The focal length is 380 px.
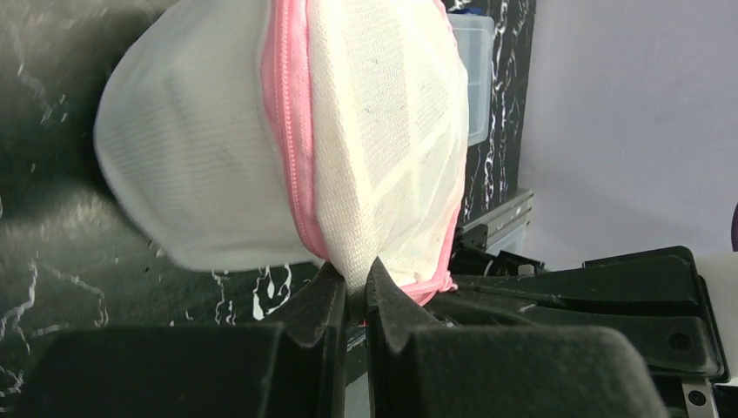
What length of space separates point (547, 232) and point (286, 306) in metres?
0.728

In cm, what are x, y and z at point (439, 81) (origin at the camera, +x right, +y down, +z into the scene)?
(3.2, -5.3, 15.3)

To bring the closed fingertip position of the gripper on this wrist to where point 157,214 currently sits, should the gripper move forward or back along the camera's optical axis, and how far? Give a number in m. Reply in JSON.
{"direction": "forward", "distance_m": 0.034}

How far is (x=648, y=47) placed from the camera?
531 millimetres

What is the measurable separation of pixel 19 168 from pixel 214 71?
0.137 meters

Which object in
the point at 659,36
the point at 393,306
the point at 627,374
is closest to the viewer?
the point at 627,374

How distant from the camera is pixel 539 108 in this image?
64.5 cm

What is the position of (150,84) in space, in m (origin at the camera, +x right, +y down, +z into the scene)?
(-0.083, -0.050, 0.146)

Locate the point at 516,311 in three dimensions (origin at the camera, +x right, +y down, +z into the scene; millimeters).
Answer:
(75, 48, 183)

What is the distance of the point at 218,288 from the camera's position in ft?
0.926

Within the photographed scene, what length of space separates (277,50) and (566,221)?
706 mm

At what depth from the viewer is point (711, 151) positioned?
51.6 cm

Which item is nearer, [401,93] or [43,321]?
[401,93]

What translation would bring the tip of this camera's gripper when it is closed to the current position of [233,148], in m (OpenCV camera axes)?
(-0.043, -0.040, -0.017)

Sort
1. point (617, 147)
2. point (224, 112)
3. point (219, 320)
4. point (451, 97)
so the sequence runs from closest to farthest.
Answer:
point (224, 112), point (451, 97), point (219, 320), point (617, 147)

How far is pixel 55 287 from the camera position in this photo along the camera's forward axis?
0.206m

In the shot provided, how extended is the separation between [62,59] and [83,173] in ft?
0.192

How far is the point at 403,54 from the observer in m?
0.137

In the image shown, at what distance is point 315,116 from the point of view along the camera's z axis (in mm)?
104

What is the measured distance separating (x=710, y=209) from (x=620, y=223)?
0.114 m

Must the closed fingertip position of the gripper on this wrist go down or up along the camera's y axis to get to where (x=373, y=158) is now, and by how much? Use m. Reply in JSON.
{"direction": "up", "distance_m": 0.036}

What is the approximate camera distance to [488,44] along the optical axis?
40.7cm

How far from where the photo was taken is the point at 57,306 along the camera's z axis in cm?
20.9

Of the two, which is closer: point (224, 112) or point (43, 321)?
point (224, 112)

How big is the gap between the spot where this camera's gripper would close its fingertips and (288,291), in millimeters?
201

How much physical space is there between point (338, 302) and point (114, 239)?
7.61 inches

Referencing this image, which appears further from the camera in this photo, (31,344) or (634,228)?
(634,228)
